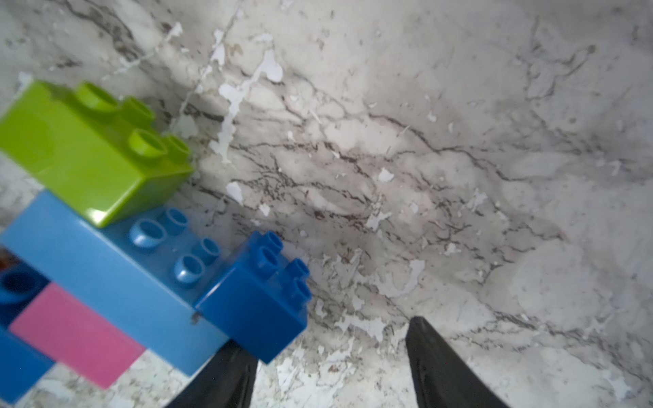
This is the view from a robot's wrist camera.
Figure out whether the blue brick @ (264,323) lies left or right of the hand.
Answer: left
